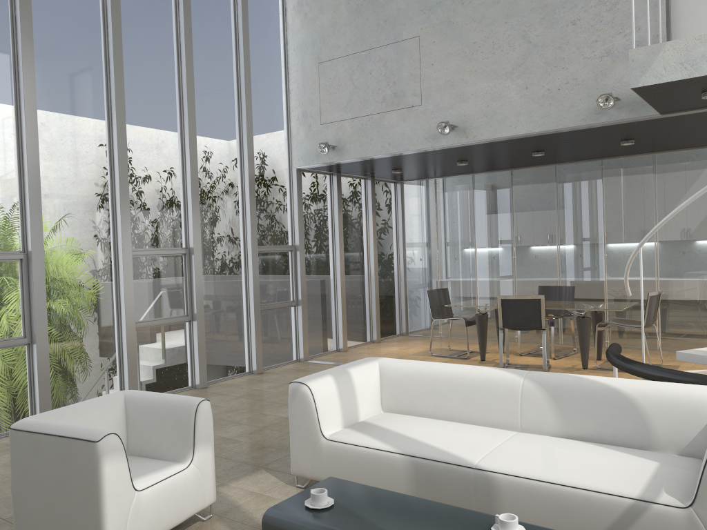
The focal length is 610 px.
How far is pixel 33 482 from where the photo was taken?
9.99 feet

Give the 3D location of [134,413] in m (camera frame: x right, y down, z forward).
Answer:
(-1.30, 0.88, 3.62)

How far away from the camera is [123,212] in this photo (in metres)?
6.27

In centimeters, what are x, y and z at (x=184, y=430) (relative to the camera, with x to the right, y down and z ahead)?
(-95, 93, 344)

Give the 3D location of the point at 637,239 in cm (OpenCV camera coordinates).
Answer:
(393, -35, 848)

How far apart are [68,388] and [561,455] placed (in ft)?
15.3

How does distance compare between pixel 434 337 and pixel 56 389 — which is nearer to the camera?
pixel 56 389

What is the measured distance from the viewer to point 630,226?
28.0 feet

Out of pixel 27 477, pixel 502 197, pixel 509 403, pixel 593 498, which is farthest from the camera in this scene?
pixel 502 197

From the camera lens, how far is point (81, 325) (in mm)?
5997

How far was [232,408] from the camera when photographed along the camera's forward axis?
609 centimetres

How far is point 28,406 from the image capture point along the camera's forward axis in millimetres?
5574

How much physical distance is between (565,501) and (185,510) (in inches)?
77.6

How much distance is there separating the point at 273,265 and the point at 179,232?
1.58 metres

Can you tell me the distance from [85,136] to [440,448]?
4693 mm

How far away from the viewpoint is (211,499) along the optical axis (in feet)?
11.5

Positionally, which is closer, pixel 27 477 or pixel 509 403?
pixel 27 477

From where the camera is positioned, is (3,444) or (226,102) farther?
(226,102)

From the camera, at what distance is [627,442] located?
3394mm

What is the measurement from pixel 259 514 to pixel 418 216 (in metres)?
7.47

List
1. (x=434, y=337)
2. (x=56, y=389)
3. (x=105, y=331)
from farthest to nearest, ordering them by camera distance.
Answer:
(x=434, y=337) → (x=105, y=331) → (x=56, y=389)

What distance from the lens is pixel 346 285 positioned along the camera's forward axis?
9.52 m

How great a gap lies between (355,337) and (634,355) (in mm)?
4022
